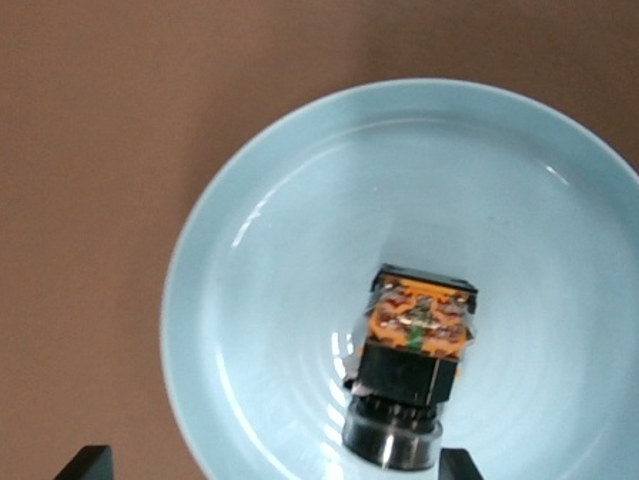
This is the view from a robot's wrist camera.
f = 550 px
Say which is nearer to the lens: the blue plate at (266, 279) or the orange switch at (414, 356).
Of the blue plate at (266, 279) and the orange switch at (414, 356), the one in front from the camera's view is the orange switch.
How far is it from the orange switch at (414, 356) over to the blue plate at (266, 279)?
The distance from the orange switch at (414, 356) to the blue plate at (266, 279) is 6.4 cm.
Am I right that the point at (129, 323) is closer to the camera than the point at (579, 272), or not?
No.
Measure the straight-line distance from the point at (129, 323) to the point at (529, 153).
From the point at (129, 323) to the point at (529, 153) it is 16.8 cm.
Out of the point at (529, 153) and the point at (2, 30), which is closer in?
Measured from the camera, the closer of the point at (529, 153) and the point at (2, 30) is the point at (529, 153).
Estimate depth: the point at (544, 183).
As far as I can tell, the point at (544, 183) is 19.2 cm from the camera.
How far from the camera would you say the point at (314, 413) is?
From where the picture was taken, the point at (314, 413) is about 21.2 cm away.
